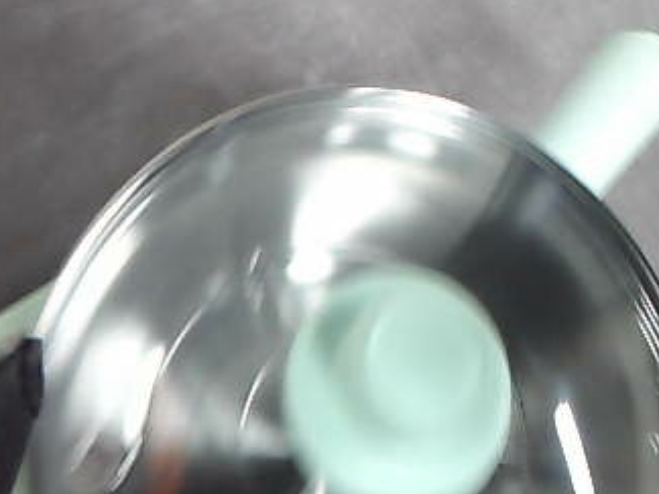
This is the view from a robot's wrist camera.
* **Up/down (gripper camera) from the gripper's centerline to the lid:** down
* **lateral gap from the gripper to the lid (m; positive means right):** -0.003
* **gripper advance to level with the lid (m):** 0.047
